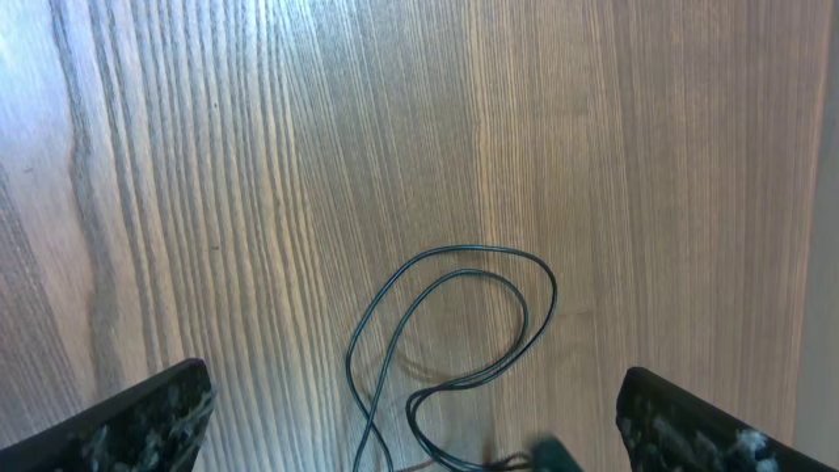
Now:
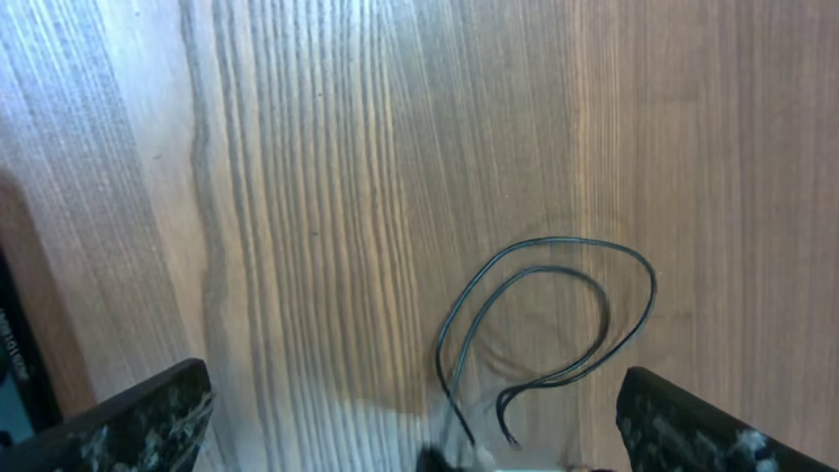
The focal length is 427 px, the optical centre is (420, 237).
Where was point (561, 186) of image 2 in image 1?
[466, 195]
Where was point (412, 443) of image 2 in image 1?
[328, 457]
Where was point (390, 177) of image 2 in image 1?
[293, 189]
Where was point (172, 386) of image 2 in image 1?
on the gripper
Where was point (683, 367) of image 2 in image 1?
[587, 362]
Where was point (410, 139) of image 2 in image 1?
[314, 151]
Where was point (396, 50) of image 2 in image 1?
[295, 62]
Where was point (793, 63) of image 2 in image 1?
[666, 83]
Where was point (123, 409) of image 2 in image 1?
on the gripper
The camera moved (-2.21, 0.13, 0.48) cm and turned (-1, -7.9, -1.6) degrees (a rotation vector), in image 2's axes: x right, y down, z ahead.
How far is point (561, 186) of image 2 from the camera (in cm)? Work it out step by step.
In image 1: (466, 195)
Lens distortion: small
Without the rotation = (466, 195) rotated by (1, 7.9, 1.6) degrees = (528, 188)
Parallax in x = 528 - 561 = -33 px
Pixels from centre = 528 - 420 = 108 px
Depth = (focal length * move right - pixels from centre * move ahead) / parallax = (427 * (-2.21) - 108 * 0.48) / (-33) = (-943.67 - 51.84) / (-33) = -995.51 / (-33) = 30.2 cm
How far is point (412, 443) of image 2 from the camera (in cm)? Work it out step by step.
In image 1: (328, 457)
Lens distortion: small
Without the rotation = (328, 457) rotated by (1, 7.9, 1.6) degrees = (383, 441)
Parallax in x = 383 - 412 = -29 px
Pixels from centre = 383 - 420 = -37 px
Depth = (focal length * move right - pixels from centre * move ahead) / parallax = (427 * (-2.21) - (-37) * 0.48) / (-29) = (-943.67 - (-17.76)) / (-29) = -925.91 / (-29) = 31.9 cm
